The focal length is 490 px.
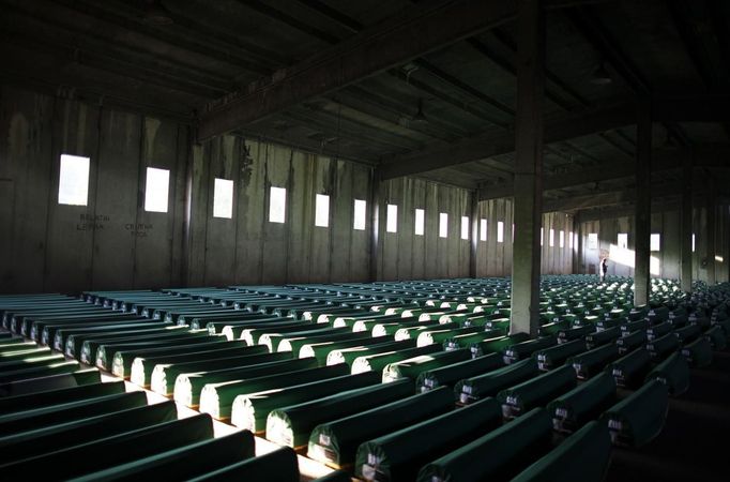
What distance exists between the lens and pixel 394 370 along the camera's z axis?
15.5 ft

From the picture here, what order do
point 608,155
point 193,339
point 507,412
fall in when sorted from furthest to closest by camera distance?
point 608,155, point 193,339, point 507,412

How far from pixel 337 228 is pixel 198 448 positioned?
17.1 metres

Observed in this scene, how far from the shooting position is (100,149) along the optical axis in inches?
527

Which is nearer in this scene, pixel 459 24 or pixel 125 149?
pixel 459 24

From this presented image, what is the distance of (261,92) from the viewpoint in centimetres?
1272

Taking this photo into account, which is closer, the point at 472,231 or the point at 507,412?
the point at 507,412

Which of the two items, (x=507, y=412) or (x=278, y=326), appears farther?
(x=278, y=326)

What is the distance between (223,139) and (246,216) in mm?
2623

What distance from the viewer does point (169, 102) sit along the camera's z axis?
14.0 metres

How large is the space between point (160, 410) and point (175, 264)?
12.3m

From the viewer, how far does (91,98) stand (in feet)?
42.8

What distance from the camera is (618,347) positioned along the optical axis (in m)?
6.47

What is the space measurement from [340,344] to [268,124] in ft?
38.6

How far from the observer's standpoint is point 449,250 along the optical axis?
84.4 ft

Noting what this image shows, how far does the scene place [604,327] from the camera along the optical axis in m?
8.41

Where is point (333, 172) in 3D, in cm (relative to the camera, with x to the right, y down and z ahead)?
(-126, -271, 1972)

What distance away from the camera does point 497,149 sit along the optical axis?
663 inches

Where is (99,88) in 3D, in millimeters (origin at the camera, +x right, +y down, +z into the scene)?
(-6828, -3915, 12703)

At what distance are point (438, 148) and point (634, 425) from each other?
1625 centimetres

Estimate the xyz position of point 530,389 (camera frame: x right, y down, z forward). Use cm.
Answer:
(138, 123, 412)

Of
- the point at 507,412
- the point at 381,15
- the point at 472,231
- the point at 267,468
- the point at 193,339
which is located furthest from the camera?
the point at 472,231

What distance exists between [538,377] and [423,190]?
20294 mm
